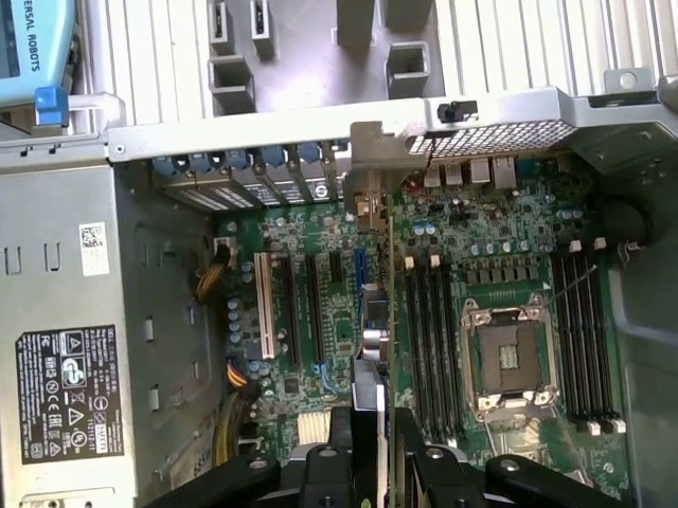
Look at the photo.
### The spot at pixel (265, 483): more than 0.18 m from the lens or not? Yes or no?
No.

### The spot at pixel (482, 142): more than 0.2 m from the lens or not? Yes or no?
Yes.

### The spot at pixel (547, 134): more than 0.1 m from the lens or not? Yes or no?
Yes.

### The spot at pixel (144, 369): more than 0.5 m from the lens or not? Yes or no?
No.

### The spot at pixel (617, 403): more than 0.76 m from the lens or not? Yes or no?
No.

